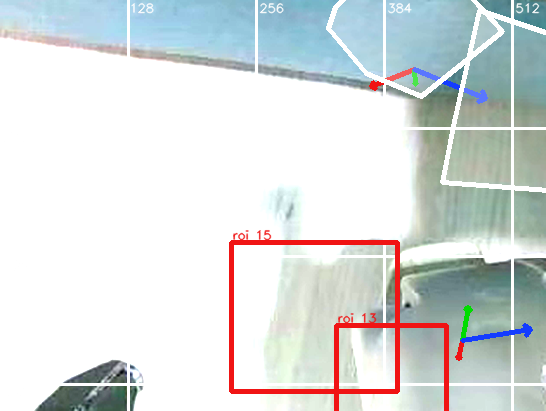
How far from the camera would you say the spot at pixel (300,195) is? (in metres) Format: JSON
{"estimate_m": 0.453}

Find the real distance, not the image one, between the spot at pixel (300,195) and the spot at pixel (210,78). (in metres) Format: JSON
{"estimate_m": 0.094}

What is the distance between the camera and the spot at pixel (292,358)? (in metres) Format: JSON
{"estimate_m": 0.450}

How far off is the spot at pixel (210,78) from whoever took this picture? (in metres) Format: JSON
{"estimate_m": 0.461}

